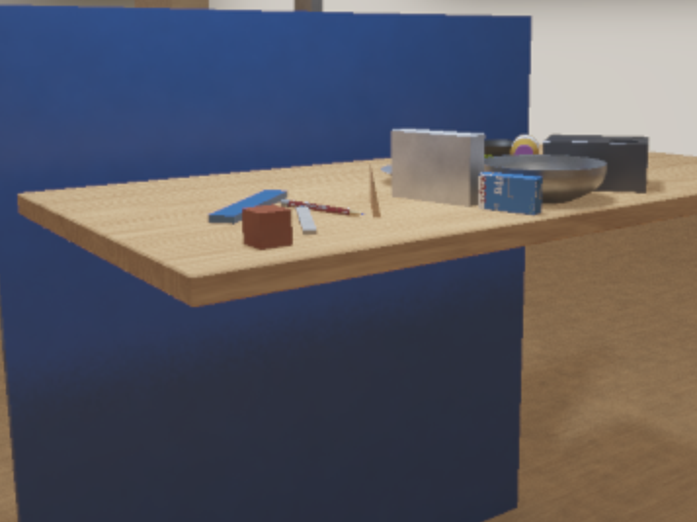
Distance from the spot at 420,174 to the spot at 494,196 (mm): 118
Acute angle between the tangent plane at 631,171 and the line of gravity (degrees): 0
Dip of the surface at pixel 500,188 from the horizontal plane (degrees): 90
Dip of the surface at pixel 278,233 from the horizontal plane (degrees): 90
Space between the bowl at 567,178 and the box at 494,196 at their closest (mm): 13
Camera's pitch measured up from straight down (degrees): 76
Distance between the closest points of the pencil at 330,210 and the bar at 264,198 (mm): 13
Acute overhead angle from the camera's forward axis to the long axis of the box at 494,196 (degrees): 51
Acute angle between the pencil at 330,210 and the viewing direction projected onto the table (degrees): 49
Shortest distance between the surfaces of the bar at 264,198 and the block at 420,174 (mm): 140
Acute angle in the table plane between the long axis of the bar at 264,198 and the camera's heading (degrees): 15
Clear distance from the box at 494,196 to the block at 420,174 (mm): 15
